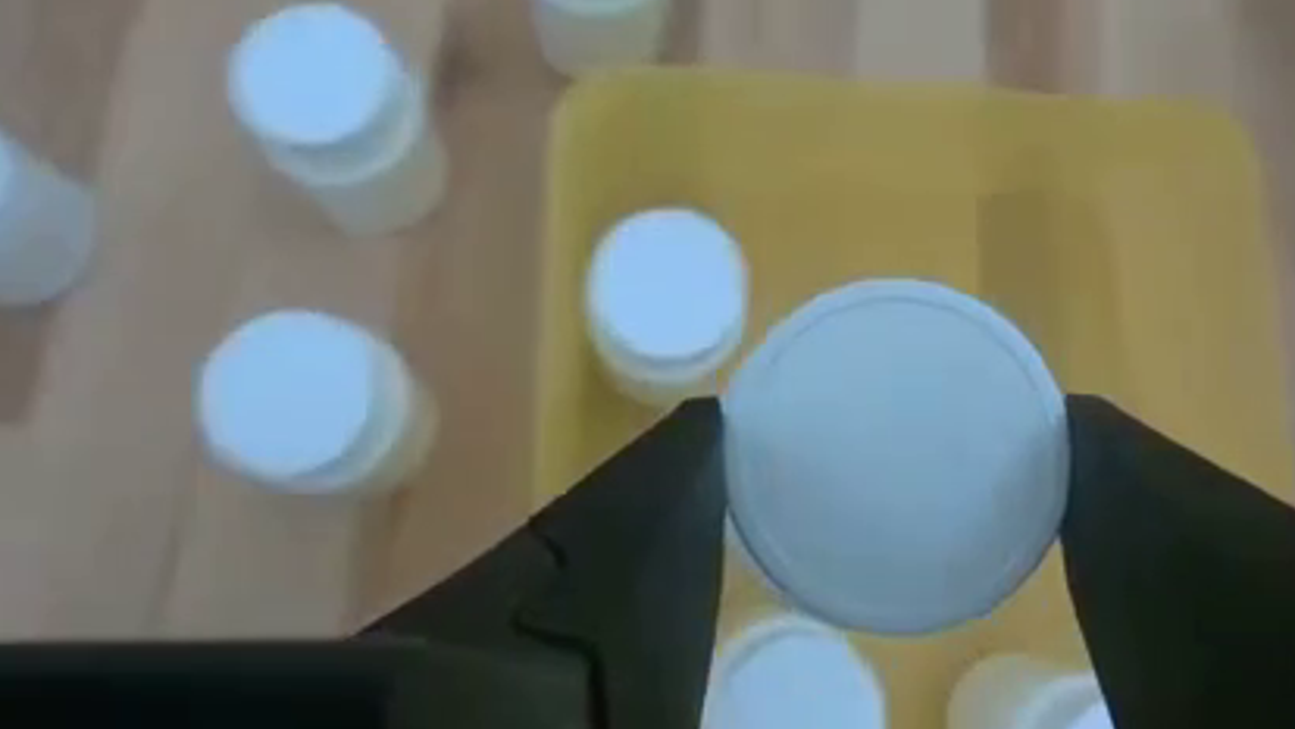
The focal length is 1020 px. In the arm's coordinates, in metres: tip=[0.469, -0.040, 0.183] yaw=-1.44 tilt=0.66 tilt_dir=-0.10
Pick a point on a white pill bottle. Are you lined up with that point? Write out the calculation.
White pill bottle: pixel (893, 461)
Spot straight below the gripper: (895, 435)
Error right in the picture ≈ -0.001 m
Error up in the picture ≈ -0.003 m
Picture right, in the arm's axes = (cos(yaw), sin(yaw)) = (cos(-1.44), sin(-1.44)) = (0.130, -0.991)
Picture up, in the arm's axes = (-sin(yaw), cos(yaw)) = (0.991, 0.130)
Move = error right * picture right + error up * picture up = -0.001 * (0.130, -0.991) + (-0.003) * (0.991, 0.130) = (-0.003, 0.001) m
Goal = tip + move = (0.469, -0.040) + (-0.003, 0.001) = (0.466, -0.039) m
Length of the move = sqrt((-0.003)^2 + 0.001^2) = 0.003 m
Lined up (within 0.02 m)? 0.003 < 0.02, so yes
